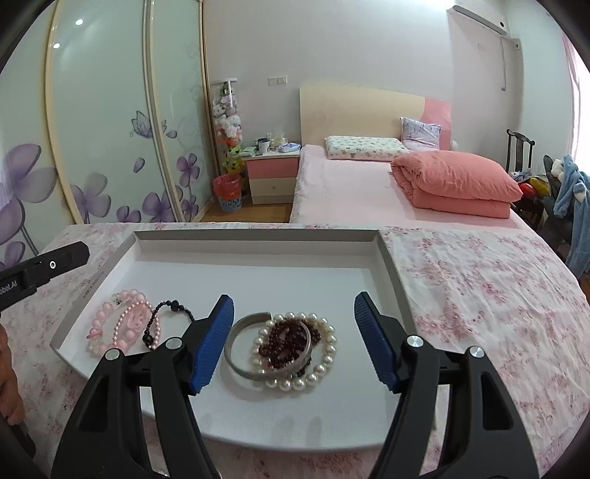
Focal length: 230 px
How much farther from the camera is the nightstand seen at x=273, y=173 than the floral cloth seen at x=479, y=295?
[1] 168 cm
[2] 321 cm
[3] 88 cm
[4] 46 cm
[1] 168 cm
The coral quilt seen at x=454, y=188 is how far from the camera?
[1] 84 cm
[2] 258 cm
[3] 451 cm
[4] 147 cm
[1] 84 cm
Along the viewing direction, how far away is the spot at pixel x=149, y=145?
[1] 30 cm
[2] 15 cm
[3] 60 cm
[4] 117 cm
[4] 117 cm
